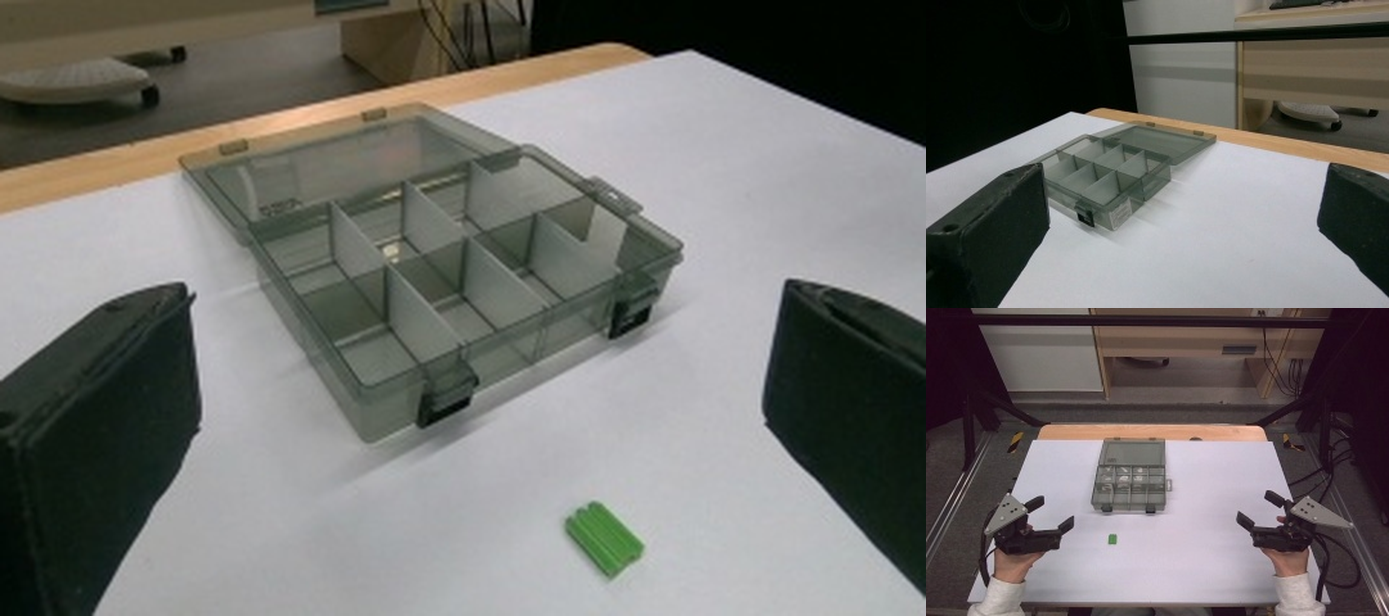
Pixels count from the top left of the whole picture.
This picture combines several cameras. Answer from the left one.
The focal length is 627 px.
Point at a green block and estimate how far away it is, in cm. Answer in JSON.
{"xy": [603, 536], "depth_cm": 24.3}
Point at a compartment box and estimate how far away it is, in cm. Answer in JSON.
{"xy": [454, 277], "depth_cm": 33.8}
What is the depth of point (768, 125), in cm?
54.9
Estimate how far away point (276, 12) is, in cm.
146.0
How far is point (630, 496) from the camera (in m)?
0.261
